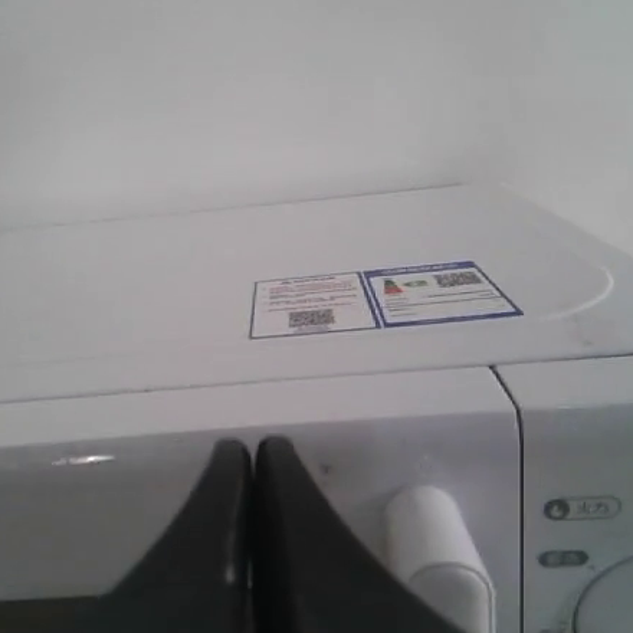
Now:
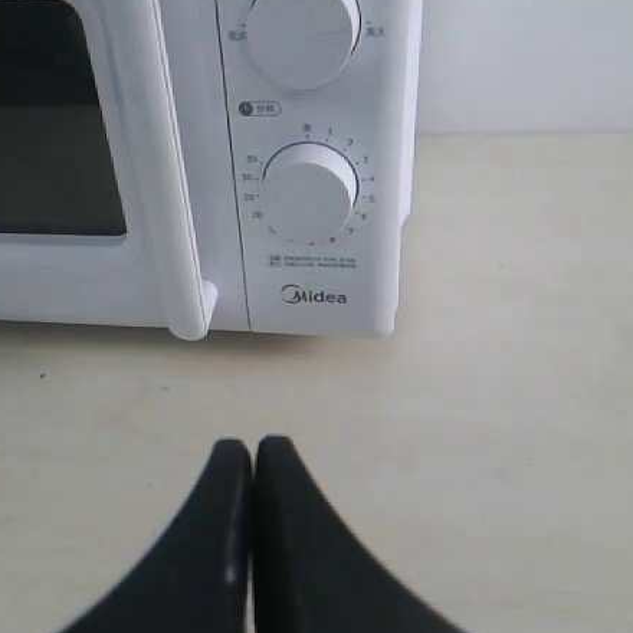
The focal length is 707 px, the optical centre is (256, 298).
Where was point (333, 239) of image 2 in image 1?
out of view
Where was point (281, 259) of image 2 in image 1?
out of view
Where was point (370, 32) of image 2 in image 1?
out of view
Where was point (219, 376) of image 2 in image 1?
out of view
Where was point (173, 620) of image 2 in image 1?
on the gripper
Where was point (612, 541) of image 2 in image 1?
out of view
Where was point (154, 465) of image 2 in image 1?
out of view
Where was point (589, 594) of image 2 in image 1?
out of view
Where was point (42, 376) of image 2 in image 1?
out of view
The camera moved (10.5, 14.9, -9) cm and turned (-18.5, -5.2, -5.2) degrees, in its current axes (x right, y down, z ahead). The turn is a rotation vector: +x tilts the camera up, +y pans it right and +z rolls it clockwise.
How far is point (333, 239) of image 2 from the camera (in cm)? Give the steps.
Match in image 1: out of view, so can't triangulate
Depth by eye: about 35.7 cm
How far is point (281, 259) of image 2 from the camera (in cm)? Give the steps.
Match in image 1: out of view, so can't triangulate
Depth by eye: about 37.2 cm
